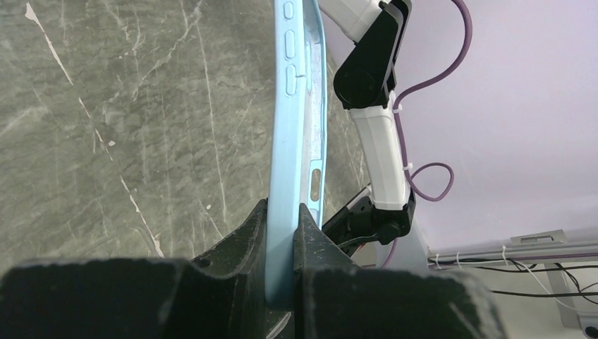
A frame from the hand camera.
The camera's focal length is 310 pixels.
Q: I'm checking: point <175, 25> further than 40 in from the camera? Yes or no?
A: No
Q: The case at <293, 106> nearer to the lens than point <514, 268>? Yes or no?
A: Yes
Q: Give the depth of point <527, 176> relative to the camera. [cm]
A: Roughly 66.3 cm.
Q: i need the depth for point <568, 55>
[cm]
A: Depth: 55.8 cm.
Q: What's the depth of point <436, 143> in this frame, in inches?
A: It's roughly 29.5 in from the lens.
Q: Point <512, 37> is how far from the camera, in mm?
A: Around 593 mm.
